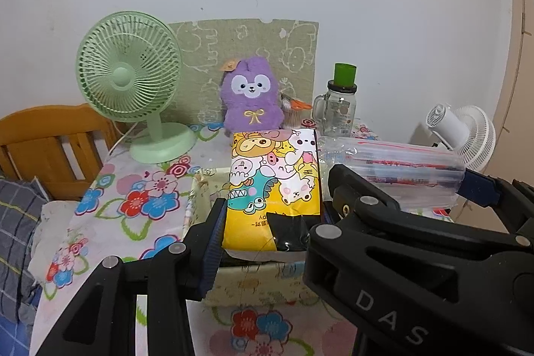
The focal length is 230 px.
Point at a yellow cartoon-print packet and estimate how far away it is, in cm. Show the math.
Pixel: (275, 179)
Opposite edges: (229, 186), (320, 192)
Size in the image = sqrt((320 - 229)**2 + (192 - 186)**2) = 91 px
Actual size ~ 4.5 cm
Distance from the camera = focal length * actual size / size in the image = 230 * 4.5 / 91 = 11.4 cm
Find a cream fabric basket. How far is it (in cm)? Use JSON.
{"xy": [255, 287], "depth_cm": 18.8}
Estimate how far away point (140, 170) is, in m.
0.44
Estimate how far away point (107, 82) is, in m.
0.32
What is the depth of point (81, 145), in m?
0.56
